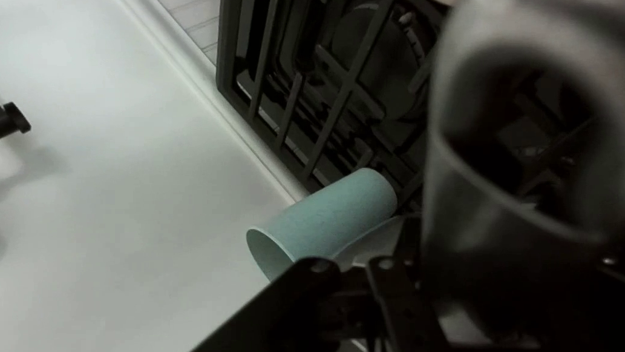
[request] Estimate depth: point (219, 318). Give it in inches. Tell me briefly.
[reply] The camera is separated from point (219, 318) by 21.8 in.
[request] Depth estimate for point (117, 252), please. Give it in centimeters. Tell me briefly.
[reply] The distance between the lens and point (117, 252) is 56.2 cm.
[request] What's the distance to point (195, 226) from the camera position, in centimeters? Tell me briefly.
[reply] In this image, the depth of point (195, 226) is roughly 60.0 cm.
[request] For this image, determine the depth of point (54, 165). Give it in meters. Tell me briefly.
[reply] Seen from the camera, point (54, 165) lies at a depth of 0.593 m.
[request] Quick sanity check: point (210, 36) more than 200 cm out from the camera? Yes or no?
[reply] No
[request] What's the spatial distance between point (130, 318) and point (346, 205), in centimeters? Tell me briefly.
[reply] The estimated distance from point (346, 205) to point (130, 318) is 31.0 cm.
